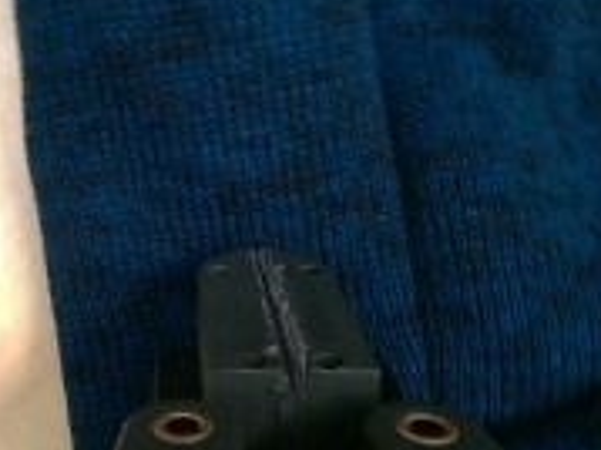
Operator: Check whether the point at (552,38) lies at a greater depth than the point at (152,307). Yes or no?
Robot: yes
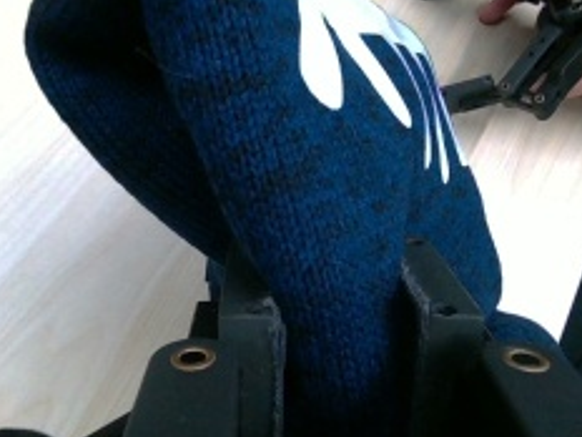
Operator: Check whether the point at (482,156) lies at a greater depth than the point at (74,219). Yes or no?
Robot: yes
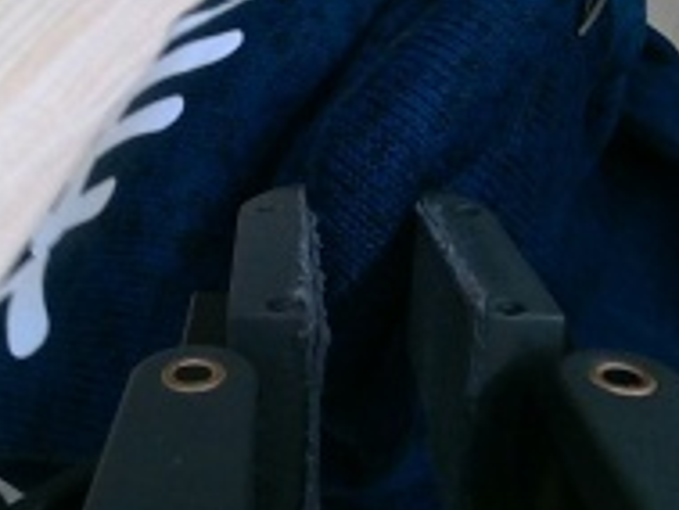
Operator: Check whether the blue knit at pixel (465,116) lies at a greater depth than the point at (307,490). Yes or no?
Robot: yes
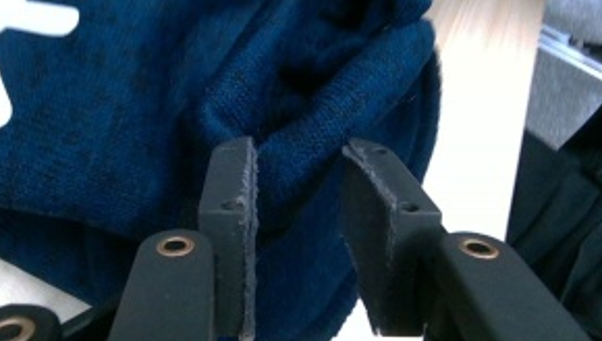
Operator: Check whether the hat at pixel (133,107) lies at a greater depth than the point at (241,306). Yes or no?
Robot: yes
